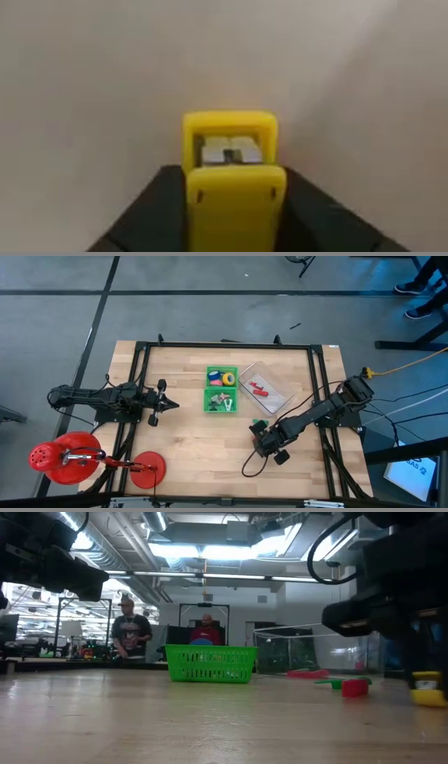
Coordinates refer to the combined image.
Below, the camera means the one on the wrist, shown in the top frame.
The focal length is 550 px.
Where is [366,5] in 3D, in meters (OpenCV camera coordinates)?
(0.029, -0.025, 0.116)

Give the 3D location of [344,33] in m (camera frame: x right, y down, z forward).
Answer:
(0.025, -0.020, 0.117)

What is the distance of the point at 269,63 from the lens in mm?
117

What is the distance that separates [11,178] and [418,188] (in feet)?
0.29

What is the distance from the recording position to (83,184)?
0.396ft

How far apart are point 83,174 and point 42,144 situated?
0.44 inches

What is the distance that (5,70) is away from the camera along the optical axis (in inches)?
4.57

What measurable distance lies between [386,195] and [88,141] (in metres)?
0.07

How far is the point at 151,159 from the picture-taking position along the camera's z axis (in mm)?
120

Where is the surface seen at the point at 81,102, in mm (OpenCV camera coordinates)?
(-31, -5, 118)

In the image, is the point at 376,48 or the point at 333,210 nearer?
the point at 333,210

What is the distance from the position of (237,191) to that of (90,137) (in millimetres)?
44

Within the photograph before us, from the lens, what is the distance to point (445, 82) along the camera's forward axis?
0.390 ft

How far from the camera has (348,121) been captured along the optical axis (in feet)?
0.39

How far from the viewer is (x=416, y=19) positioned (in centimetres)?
11.7

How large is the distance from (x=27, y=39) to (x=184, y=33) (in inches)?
1.34

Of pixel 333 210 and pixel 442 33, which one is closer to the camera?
pixel 333 210

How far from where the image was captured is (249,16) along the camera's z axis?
0.12m

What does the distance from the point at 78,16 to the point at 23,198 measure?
0.141 feet

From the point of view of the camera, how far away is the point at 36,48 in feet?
0.38
